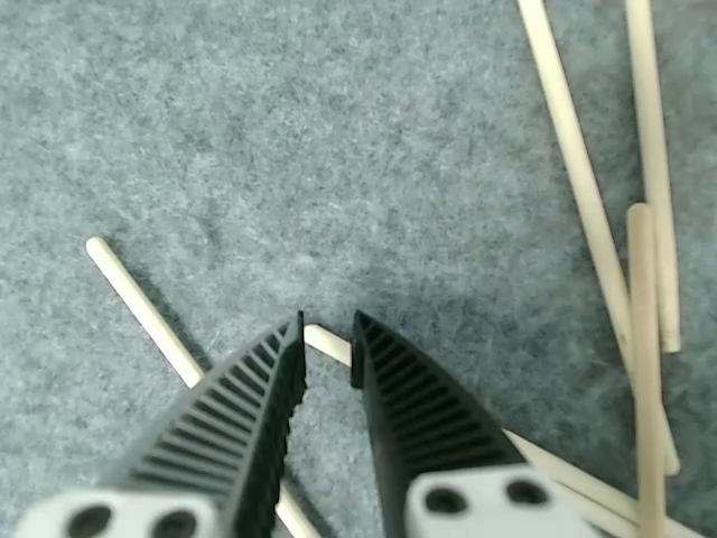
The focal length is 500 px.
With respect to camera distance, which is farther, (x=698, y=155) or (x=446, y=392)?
(x=698, y=155)

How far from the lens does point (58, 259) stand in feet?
0.492

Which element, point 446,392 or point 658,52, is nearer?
point 446,392

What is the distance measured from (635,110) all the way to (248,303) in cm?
12.0

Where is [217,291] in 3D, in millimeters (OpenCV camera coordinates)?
(-40, 6, 146)

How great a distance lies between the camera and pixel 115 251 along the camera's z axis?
14.8cm

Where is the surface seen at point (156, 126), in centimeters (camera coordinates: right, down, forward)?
(-5.8, -4.2, 14.7)

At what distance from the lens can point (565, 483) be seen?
138mm

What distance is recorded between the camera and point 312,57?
144 mm

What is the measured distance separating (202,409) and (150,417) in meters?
0.064

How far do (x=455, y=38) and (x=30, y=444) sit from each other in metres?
0.172

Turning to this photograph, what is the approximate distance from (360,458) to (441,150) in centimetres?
9.0

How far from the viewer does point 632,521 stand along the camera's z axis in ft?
0.447

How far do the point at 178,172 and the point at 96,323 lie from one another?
5.1cm

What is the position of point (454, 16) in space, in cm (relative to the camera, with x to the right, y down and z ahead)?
(2.7, -7.1, 14.1)

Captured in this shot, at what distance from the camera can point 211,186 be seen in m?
0.146

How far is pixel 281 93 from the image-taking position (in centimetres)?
14.4

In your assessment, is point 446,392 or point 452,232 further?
point 452,232

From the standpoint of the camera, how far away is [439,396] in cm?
9.9

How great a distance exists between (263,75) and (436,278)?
76mm

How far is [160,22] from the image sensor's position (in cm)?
14.7
